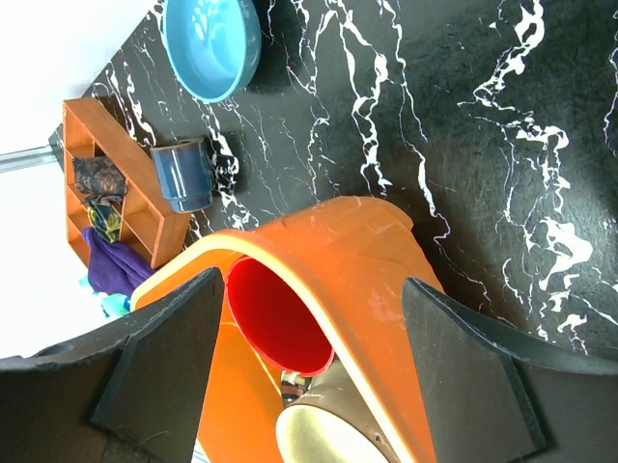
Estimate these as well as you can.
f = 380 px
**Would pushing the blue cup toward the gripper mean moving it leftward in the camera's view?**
no

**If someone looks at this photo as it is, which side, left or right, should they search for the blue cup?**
left

